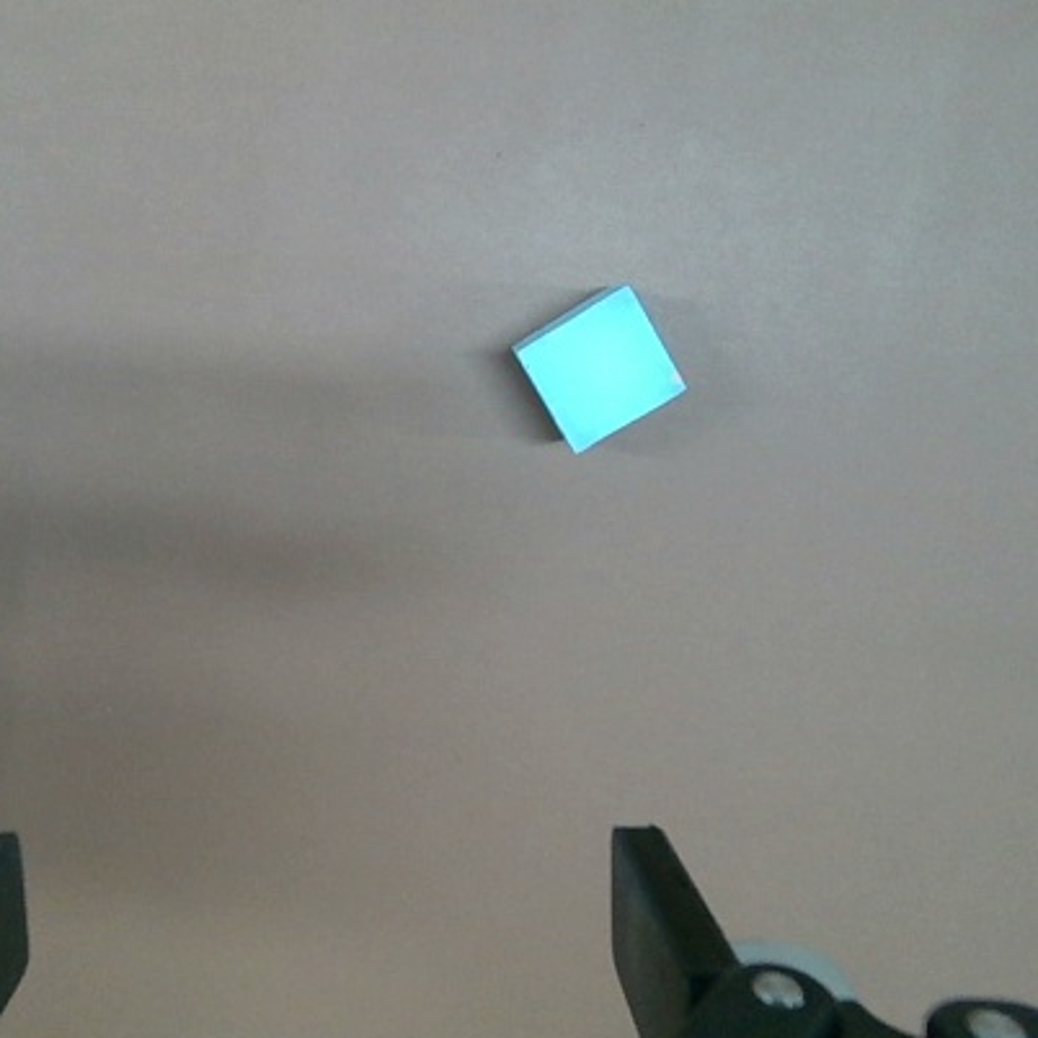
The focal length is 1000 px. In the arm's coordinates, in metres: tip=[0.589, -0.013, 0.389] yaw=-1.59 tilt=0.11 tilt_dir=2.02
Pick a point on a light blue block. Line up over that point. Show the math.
Light blue block: pixel (600, 367)
Spot straight below the gripper: (427, 473)
Offset right in the image ≈ 0.086 m
Offset up in the image ≈ 0.061 m
Image right, in the arm's axes = (cos(yaw), sin(yaw)) = (cos(-1.59), sin(-1.59)) = (-0.019, -1.000)
Image up, in the arm's axes = (-sin(yaw), cos(yaw)) = (1.000, -0.019)
Move = offset right × image right + offset up × image up = 0.086 × (-0.019, -1.000) + 0.061 × (1.000, -0.019) = (0.059, -0.087) m
New position = tip + move = (0.589, -0.013) + (0.059, -0.087) = (0.648, -0.100) m
Length of the move = √(0.059² + (-0.087)²) = 0.105 m
Lined up before the move (within 0.02 m)? 0.105 ≥ 0.02, so no
